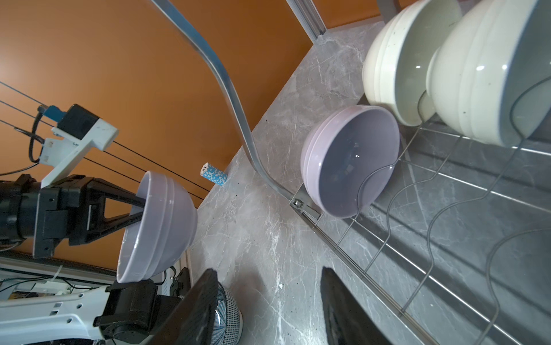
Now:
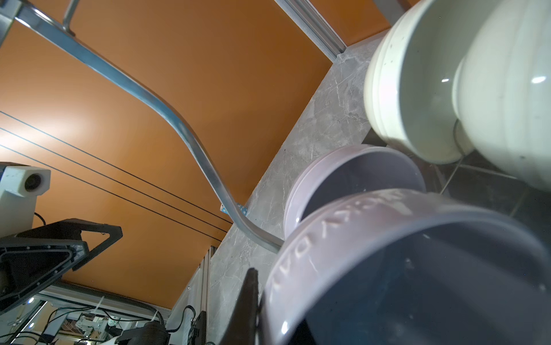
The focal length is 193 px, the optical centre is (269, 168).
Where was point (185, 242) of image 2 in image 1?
hidden
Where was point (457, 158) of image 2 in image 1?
[419, 123]
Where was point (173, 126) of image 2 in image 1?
[216, 72]
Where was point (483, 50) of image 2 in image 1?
[453, 45]
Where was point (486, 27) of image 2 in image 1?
[456, 30]
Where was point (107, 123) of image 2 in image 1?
[68, 70]
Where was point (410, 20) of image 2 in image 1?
[409, 15]
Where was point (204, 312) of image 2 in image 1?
[186, 268]
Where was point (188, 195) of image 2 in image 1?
[164, 159]
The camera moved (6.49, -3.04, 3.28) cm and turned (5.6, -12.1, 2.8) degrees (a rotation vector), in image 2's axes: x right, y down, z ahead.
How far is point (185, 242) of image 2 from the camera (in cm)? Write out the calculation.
In image 1: hidden, so can't triangulate
Depth ≈ 64.5 cm
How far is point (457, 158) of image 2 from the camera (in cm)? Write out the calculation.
In image 1: (419, 123)
Lens distortion: small
With the camera's turn undone = (419, 123) rotated by (-5.6, 12.1, -2.8) degrees = (491, 125)
Parallax in x = 491 - 457 = 34 px
Pixels from centre = 491 - 269 = 222 px
Depth = (focal length * move right - pixels from centre * move ahead) / parallax = (193 * 6.49 - 222 * 3.28) / 34 = (1252.57 - 728.16) / 34 = 524.41 / 34 = 15.4 cm
